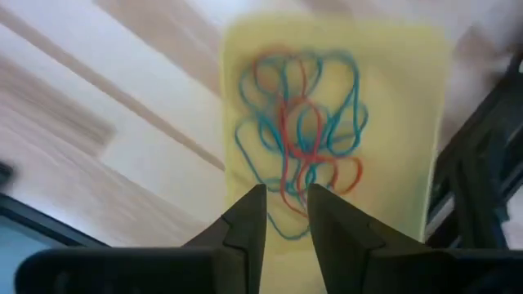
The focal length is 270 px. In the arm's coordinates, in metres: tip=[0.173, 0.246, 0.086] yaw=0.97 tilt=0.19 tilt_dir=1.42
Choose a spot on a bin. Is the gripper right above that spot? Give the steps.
Bin: pixel (409, 97)
Where the gripper would land: (253, 136)
Error right in the picture ≈ 0.133 m
Error up in the picture ≈ 0.028 m
Picture right, in the arm's axes = (cos(yaw), sin(yaw)) = (cos(0.97), sin(0.97)) = (0.565, 0.825)
Picture up, in the arm's axes = (-sin(yaw), cos(yaw)) = (-0.825, 0.565)
Move = error right * picture right + error up * picture up = 0.133 * (0.565, 0.825) + 0.028 * (-0.825, 0.565) = (0.052, 0.126) m
Target = tip + move = (0.173, 0.246) + (0.052, 0.126) = (0.225, 0.372) m
Distance to move = sqrt(0.052^2 + 0.126^2) = 0.136 m
Lined up (within 0.02 m)? 0.136 >= 0.02, so no
